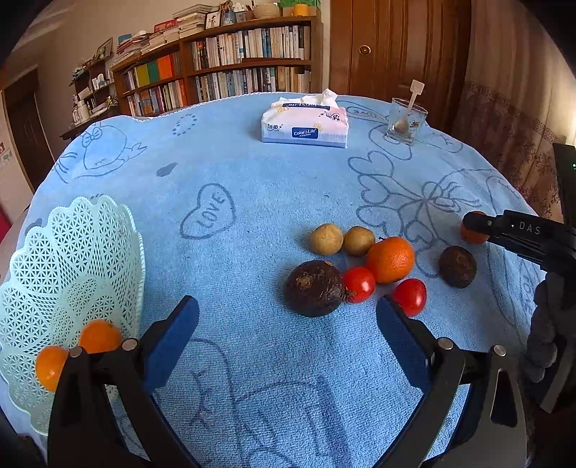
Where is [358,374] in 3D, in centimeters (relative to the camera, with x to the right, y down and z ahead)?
(4.7, 9.1, 11.9)

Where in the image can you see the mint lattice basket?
(72, 259)

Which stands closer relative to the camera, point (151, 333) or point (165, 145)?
point (151, 333)

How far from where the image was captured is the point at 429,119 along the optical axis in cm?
104.7

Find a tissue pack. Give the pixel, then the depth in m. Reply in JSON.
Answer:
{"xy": [305, 122], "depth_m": 0.288}

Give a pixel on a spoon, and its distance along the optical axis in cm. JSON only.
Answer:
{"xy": [403, 121], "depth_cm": 31.9}

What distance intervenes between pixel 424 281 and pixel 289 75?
49.10 inches

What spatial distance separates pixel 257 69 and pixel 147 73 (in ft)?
3.183

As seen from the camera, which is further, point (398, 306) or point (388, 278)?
point (388, 278)

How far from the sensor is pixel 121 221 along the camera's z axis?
15.1 centimetres

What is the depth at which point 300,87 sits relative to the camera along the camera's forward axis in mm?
1029

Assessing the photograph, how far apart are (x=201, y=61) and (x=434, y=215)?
5.031ft

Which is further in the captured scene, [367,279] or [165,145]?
[165,145]

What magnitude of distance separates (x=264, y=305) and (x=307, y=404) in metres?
0.078

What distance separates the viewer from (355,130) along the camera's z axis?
35.5cm

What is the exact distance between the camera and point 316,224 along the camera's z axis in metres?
0.209

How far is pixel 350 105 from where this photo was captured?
1.436ft

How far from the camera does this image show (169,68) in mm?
1085

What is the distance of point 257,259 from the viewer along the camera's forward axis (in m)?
0.182

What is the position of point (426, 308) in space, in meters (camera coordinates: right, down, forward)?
(0.115, 0.059, 0.147)
